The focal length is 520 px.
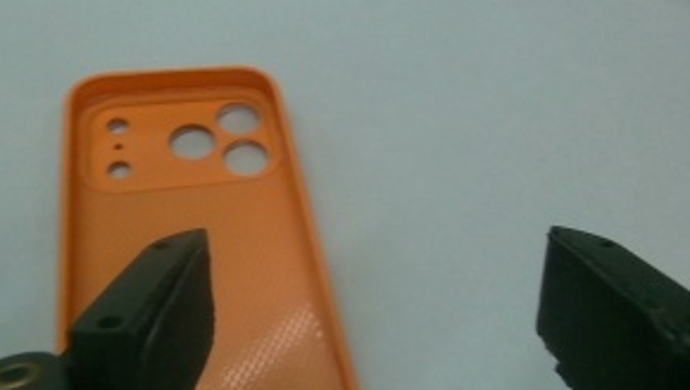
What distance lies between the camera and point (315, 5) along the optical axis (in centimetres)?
25.9

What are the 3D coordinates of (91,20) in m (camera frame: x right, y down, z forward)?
(-0.111, -0.077, 0.228)

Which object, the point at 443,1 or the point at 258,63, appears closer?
the point at 258,63

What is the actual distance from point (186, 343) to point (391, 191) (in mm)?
123

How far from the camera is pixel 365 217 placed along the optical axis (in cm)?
18.6

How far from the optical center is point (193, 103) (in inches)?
7.87

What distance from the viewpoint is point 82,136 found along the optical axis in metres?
0.182

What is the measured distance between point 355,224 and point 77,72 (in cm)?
12.9

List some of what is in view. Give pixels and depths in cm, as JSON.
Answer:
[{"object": "case", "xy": [267, 284], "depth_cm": 16.1}]

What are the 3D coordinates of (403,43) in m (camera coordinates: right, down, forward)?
(0.027, -0.071, 0.251)

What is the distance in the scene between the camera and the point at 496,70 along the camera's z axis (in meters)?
0.250

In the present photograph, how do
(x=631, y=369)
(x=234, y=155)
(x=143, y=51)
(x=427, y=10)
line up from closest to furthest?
(x=631, y=369) → (x=234, y=155) → (x=143, y=51) → (x=427, y=10)

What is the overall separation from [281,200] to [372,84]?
0.258ft

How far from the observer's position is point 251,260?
0.540 ft

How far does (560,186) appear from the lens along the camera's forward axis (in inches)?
8.26

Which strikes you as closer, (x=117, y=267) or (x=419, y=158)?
(x=117, y=267)

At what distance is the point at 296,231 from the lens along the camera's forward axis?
0.569 ft

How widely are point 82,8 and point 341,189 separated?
0.147 metres
